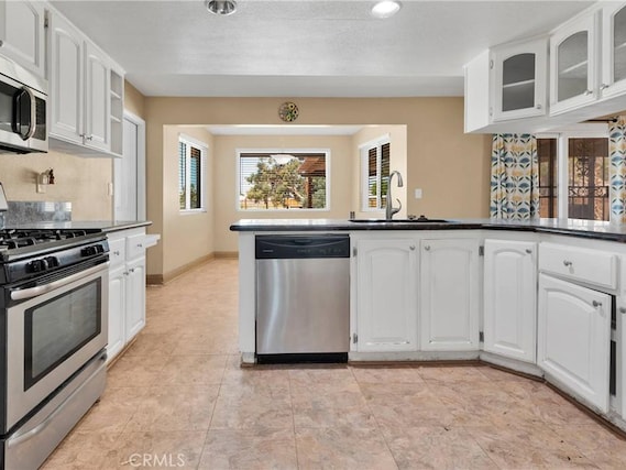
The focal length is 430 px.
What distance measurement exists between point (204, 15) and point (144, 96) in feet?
10.1

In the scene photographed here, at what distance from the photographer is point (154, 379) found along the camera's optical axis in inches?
98.1

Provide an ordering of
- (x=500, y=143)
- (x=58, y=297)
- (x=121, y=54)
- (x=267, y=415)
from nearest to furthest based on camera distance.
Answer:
(x=58, y=297)
(x=267, y=415)
(x=121, y=54)
(x=500, y=143)

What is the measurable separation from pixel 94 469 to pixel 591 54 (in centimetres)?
320

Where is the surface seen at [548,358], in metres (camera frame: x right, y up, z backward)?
(1.28, -0.67, -2.32)

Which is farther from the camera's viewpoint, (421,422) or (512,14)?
(512,14)

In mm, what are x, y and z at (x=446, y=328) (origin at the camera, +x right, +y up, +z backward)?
(846, -594, -2706)

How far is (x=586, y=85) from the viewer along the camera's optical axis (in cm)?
249

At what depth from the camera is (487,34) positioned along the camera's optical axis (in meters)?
2.82

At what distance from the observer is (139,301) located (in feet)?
9.97

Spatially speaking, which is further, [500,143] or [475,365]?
[500,143]

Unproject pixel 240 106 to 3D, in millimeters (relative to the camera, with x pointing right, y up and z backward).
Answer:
(-917, 1627, -5382)

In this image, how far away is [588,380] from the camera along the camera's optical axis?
199cm

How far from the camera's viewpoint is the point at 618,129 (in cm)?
513

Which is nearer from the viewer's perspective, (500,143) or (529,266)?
(529,266)

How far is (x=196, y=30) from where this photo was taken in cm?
279

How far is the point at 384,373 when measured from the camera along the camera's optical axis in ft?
8.47

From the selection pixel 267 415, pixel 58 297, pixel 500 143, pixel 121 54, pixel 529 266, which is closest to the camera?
pixel 58 297

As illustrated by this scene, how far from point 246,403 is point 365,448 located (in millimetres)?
693

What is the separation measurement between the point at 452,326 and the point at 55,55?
289 cm

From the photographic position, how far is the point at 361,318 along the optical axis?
268 cm

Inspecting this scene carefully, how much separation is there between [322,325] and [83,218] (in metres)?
2.39

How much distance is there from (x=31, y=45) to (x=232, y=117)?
3231mm
